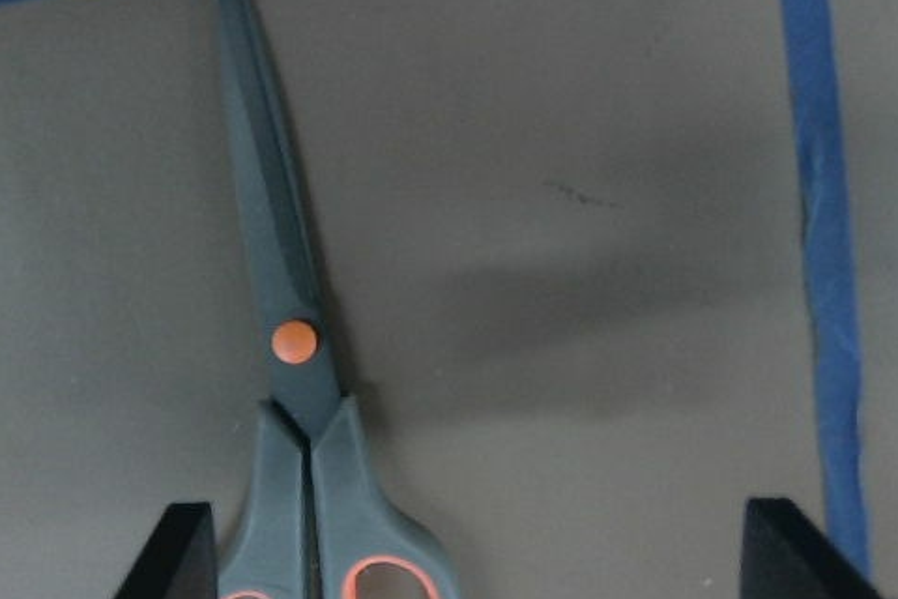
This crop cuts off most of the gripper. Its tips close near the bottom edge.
**In the wrist view, how should the gripper be shifted to sit in line with the scissors?
A: 1.3 in to the right, 0.2 in up
B: 1.3 in to the left, 0.2 in up**
B

**How far away from the fingertips is the handle at pixel (365, 532)?
A: 3.9 in
B: 1.8 in**
B

**Still short of the scissors after the jaws advance 0.8 in straight ahead?
A: No
B: Yes**
B

